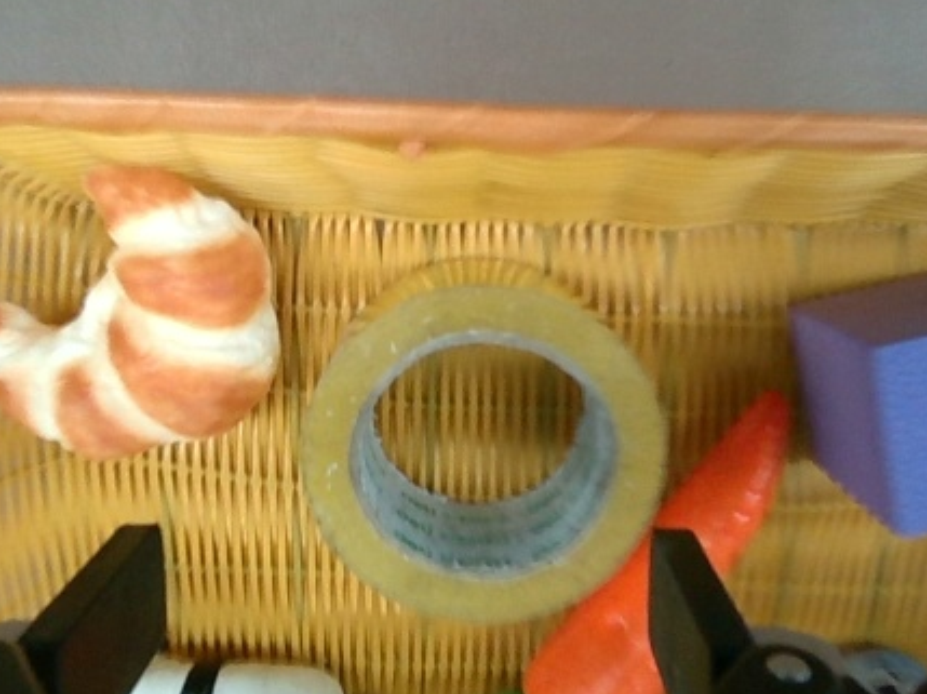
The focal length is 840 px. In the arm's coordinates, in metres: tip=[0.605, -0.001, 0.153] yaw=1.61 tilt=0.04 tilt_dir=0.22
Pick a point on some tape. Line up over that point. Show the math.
Tape: pixel (517, 556)
Where the gripper would land: (427, 381)
Error right in the image ≈ 0.030 m
Error up in the image ≈ -0.049 m
Image right, in the arm's axes = (cos(yaw), sin(yaw)) = (cos(1.61), sin(1.61)) = (-0.039, 0.999)
Image up, in the arm's axes = (-sin(yaw), cos(yaw)) = (-0.999, -0.039)
Move = error right × image right + error up × image up = 0.030 × (-0.039, 0.999) + (-0.049) × (-0.999, -0.039) = (0.048, 0.032) m
New position = tip + move = (0.605, -0.001) + (0.048, 0.032) = (0.653, 0.031) m
Length of the move = √(0.048² + 0.032²) = 0.058 m
Lined up to begin with (within 0.02 m)? 0.058 ≥ 0.02, so no
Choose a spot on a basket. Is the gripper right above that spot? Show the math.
Basket: pixel (690, 225)
Where the gripper would land: (427, 381)
Error right in the image ≈ 0.094 m
Error up in the image ≈ 0.055 m
Image right, in the arm's axes = (cos(yaw), sin(yaw)) = (cos(1.61), sin(1.61)) = (-0.039, 0.999)
Image up, in the arm's axes = (-sin(yaw), cos(yaw)) = (-0.999, -0.039)
Move = error right × image right + error up × image up = 0.094 × (-0.039, 0.999) + 0.055 × (-0.999, -0.039) = (-0.059, 0.092) m
New position = tip + move = (0.605, -0.001) + (-0.059, 0.092) = (0.546, 0.091) m
Length of the move = √((-0.059)² + 0.092²) = 0.109 m
Lined up (within 0.02 m)? 0.109 ≥ 0.02, so no
